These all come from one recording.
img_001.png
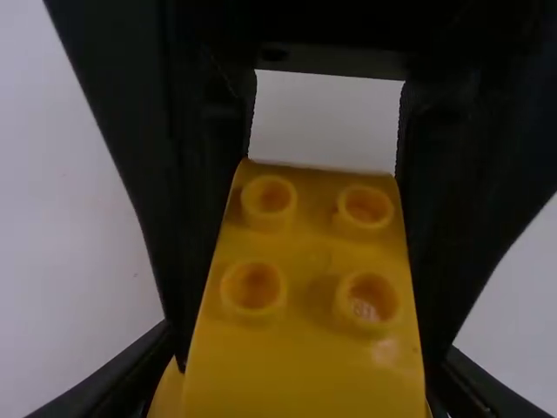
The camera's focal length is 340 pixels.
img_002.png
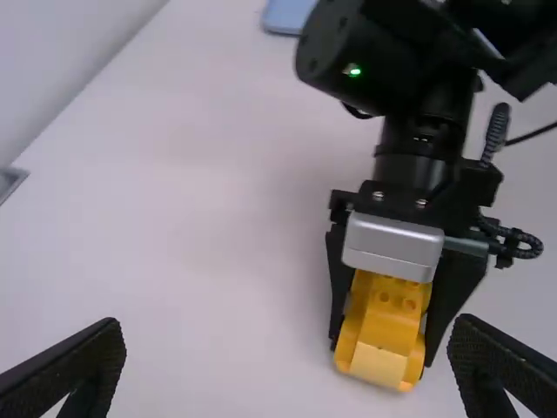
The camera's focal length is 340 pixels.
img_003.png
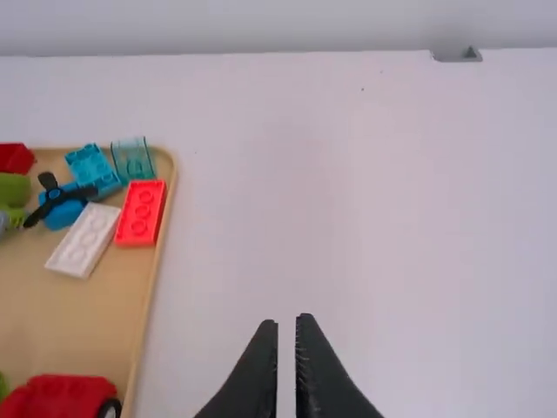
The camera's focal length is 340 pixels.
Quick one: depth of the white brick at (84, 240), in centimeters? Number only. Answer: 27.5
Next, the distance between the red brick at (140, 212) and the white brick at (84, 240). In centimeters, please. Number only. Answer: 4.8
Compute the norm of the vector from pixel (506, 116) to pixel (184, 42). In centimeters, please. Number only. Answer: 42.8
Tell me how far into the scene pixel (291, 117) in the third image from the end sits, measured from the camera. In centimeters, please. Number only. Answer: 16.8
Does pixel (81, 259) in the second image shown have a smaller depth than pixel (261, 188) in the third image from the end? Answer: nope
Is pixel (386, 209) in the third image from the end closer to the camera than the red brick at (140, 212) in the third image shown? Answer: yep
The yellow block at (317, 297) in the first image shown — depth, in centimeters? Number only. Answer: 5.4
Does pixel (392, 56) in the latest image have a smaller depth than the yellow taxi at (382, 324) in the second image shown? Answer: nope
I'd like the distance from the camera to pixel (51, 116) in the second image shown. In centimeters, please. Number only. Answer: 42.4
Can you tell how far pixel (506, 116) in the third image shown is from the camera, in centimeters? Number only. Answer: 39.0
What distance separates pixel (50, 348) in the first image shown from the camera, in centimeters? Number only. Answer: 10.0
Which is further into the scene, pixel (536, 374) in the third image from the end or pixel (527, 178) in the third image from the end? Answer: pixel (536, 374) in the third image from the end
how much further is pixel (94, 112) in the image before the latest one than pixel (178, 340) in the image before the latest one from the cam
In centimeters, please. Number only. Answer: 16.0
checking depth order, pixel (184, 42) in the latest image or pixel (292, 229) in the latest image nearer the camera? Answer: pixel (292, 229) in the latest image
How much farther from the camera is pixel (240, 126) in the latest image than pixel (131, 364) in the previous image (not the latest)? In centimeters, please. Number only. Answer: 12.7
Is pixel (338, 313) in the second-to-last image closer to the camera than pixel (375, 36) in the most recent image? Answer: yep
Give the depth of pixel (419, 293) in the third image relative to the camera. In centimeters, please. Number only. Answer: 26.6
